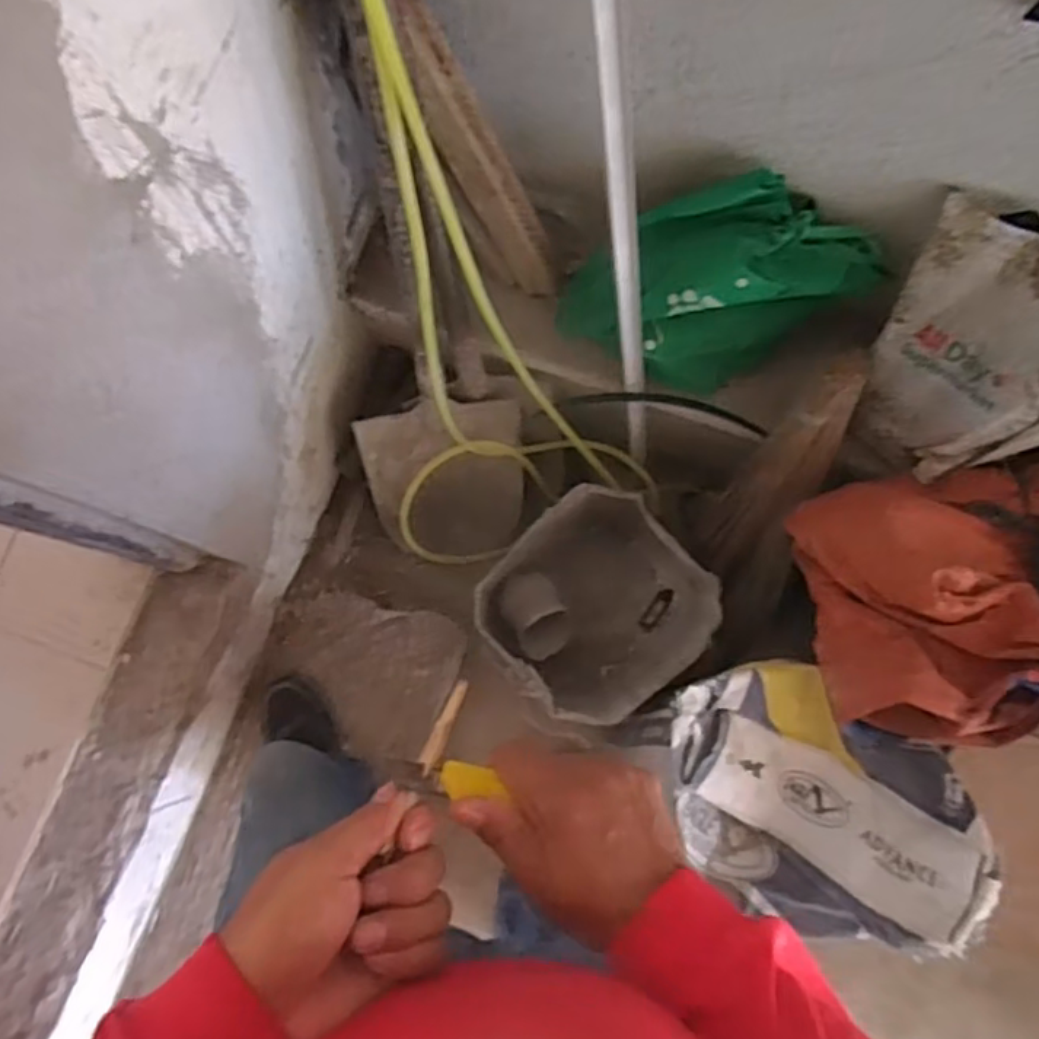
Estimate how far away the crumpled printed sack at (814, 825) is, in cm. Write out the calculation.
Opposite edges: (669, 706), (990, 917)
Physical size: about 45.6 cm
Size in the image = sqrt((990 - 669)^2 + (917 - 706)^2) = 384 px
Focal length: about 830 px
Depth = focal length * physical size / size in the image = 830 * 45.6 / 384 = 98.6 cm
